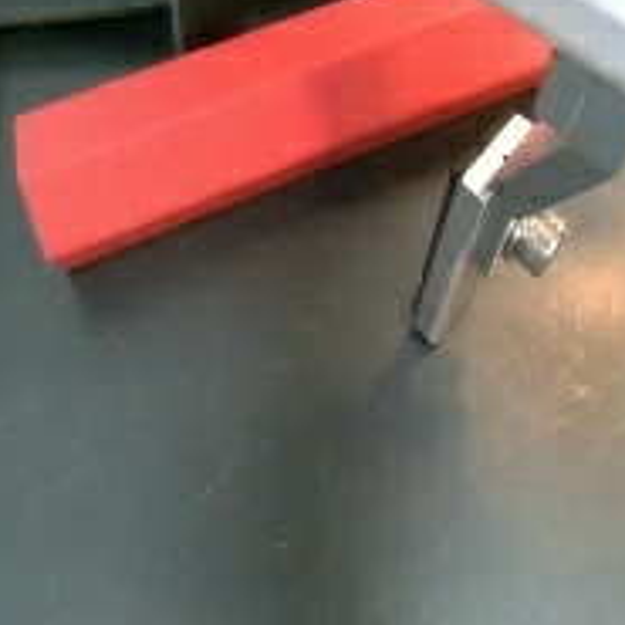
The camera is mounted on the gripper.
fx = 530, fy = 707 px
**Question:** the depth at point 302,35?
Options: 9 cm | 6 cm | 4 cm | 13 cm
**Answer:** 13 cm

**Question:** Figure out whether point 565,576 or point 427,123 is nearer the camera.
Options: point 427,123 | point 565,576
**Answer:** point 565,576

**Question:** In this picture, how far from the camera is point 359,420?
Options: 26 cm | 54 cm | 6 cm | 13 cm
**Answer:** 13 cm

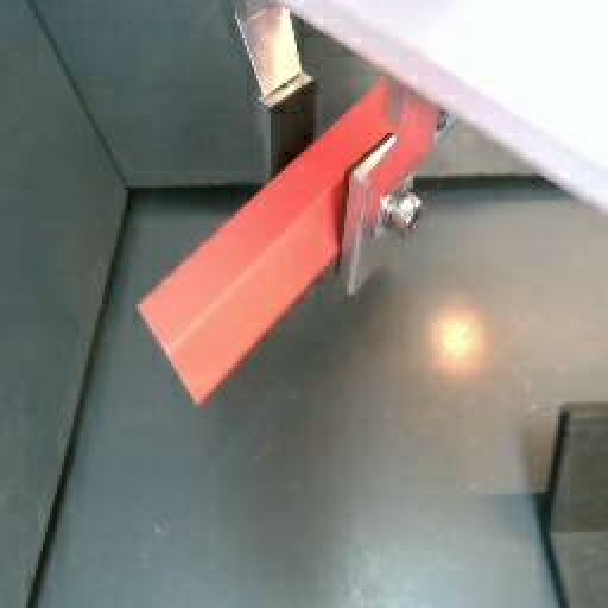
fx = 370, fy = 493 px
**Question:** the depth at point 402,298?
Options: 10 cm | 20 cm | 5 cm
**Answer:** 20 cm

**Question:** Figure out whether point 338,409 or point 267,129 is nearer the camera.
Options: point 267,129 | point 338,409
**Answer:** point 267,129

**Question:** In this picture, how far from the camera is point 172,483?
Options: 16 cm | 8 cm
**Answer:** 16 cm

